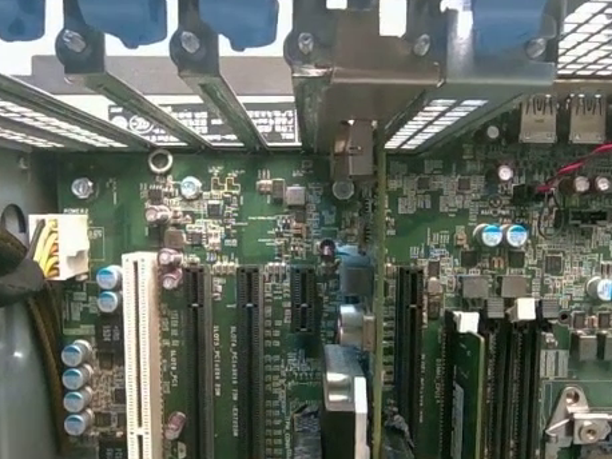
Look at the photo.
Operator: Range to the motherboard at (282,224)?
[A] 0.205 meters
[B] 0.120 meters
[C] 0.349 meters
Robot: A
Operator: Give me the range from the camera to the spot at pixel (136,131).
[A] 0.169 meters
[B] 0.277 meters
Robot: A
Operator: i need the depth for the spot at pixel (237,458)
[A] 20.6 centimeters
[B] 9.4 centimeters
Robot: A
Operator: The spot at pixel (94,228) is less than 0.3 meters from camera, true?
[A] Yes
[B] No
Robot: A
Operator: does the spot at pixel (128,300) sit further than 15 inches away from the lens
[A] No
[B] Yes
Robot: A
